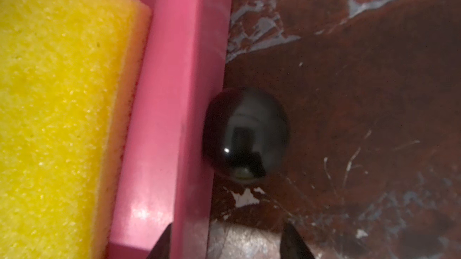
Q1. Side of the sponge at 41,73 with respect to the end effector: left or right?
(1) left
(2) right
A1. (1)

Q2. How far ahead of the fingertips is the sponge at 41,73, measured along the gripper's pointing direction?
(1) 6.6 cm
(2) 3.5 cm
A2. (2)

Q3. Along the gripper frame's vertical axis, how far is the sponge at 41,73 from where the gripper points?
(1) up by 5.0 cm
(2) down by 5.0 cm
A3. (1)

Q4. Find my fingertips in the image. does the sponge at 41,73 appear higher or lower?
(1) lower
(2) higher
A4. (2)

